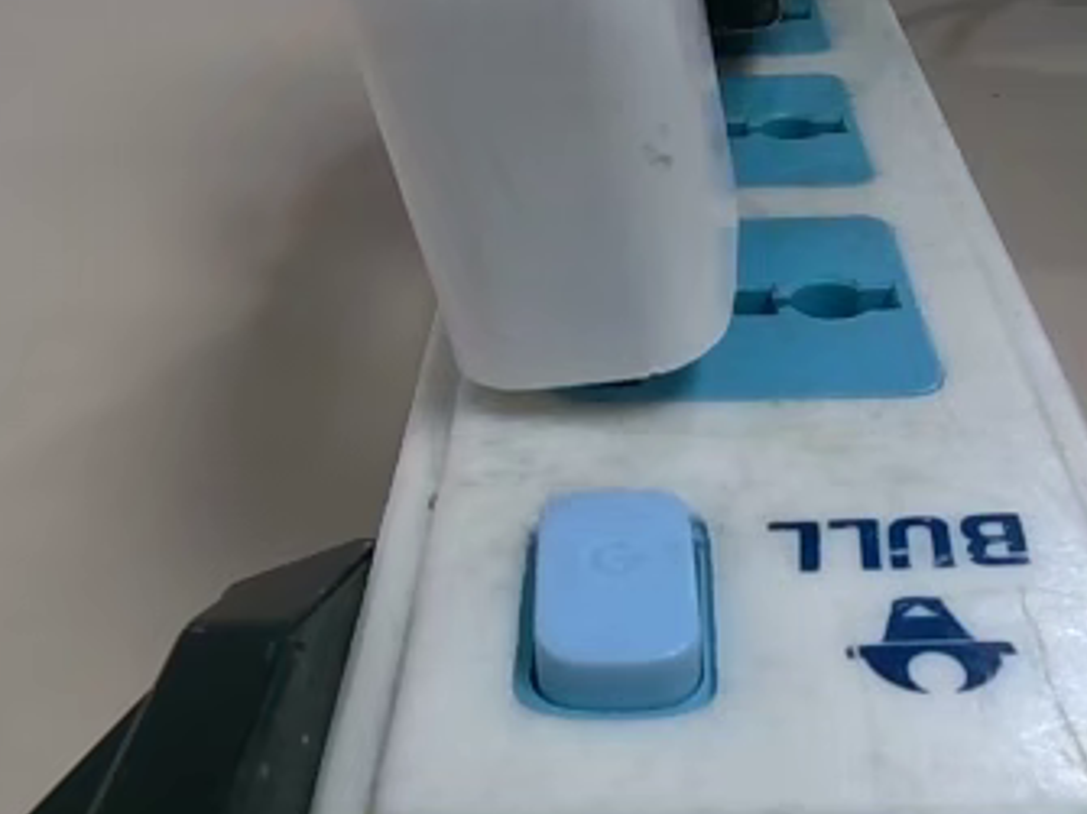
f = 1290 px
What are the camera-frame x, y, z coordinates of the pale blue switch, in centimeters? The axes are x right, y down, z forward.
Answer: 0.0, 0.9, 7.9
If the camera's axes are x right, y down, z forward, what are the coordinates of the power strip relative to the camera, in centimeters?
Answer: 1.9, 1.7, 7.4
